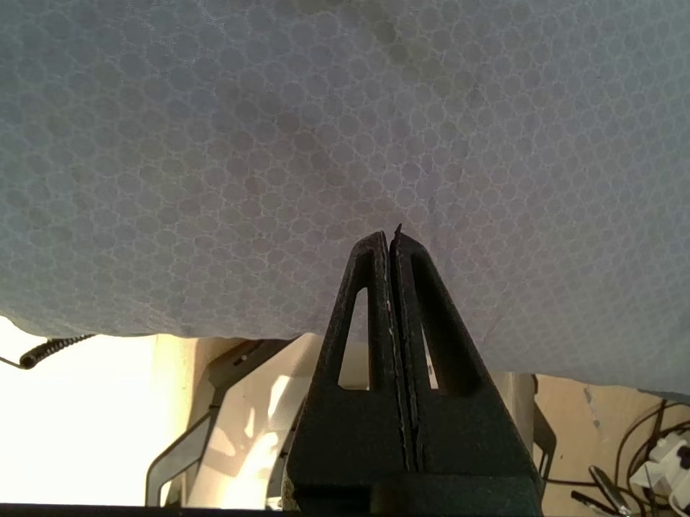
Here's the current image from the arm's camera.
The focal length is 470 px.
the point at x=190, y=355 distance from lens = 69cm
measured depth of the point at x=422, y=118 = 17cm
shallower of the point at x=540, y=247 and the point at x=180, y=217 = The point at x=180, y=217
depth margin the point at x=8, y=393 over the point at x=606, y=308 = 40cm
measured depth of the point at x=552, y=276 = 21cm
